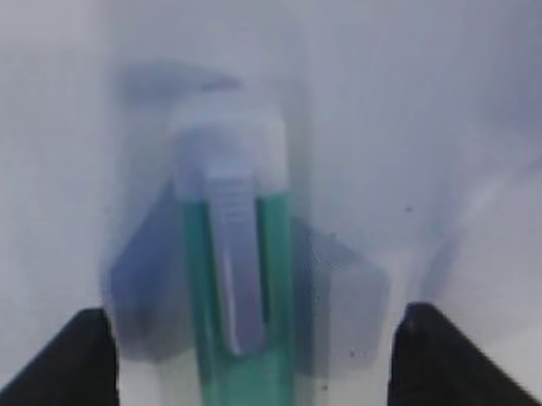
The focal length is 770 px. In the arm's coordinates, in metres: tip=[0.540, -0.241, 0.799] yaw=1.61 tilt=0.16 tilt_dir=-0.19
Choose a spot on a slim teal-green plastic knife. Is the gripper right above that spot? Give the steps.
Slim teal-green plastic knife: pixel (249, 370)
Spot straight below the gripper: (247, 329)
Offset right in the image ≈ 0.000 m
Offset up in the image ≈ -0.002 m
Image right, in the arm's axes = (cos(yaw), sin(yaw)) = (cos(1.61), sin(1.61)) = (-0.039, 0.999)
Image up, in the arm's axes = (-sin(yaw), cos(yaw)) = (-0.999, -0.039)
Move = offset right * image right + offset up * image up = 0.000 * (-0.039, 0.999) + (-0.002) * (-0.999, -0.039) = (0.002, 0.000) m
New position = tip + move = (0.540, -0.241) + (0.002, 0.000) = (0.542, -0.241) m
Distance to move = sqrt(0.002^2 + 0.000^2) = 0.002 m
Lined up (within 0.02 m)? 0.002 < 0.02, so yes
